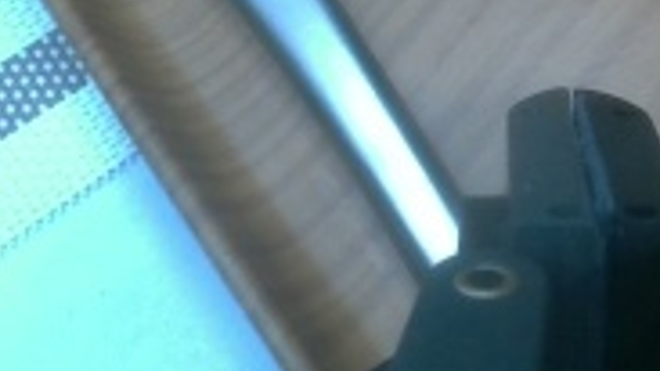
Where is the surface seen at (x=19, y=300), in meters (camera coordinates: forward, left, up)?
(0.124, 0.043, -0.016)

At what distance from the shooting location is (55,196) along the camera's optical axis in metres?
0.127

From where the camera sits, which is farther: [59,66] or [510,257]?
[59,66]

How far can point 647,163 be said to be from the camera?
0.080 meters

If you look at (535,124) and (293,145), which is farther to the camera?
(293,145)

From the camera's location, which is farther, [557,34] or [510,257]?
[557,34]

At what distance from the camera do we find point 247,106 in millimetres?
123

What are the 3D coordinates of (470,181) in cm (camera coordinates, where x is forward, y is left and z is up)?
(11.2, -2.0, 0.0)

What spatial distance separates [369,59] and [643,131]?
0.154 feet

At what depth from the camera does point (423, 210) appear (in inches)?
4.18

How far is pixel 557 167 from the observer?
0.082m

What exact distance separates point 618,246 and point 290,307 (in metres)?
0.050

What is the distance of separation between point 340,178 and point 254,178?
0.041ft

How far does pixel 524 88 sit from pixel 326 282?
4.1 centimetres

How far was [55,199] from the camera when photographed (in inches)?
5.00

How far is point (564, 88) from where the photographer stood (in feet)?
0.376

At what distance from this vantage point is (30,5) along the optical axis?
0.443 feet

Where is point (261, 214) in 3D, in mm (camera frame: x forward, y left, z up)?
(116, 9, -4)

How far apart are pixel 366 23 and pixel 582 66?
35 mm

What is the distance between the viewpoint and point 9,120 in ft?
0.429

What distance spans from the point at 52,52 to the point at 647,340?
101 millimetres
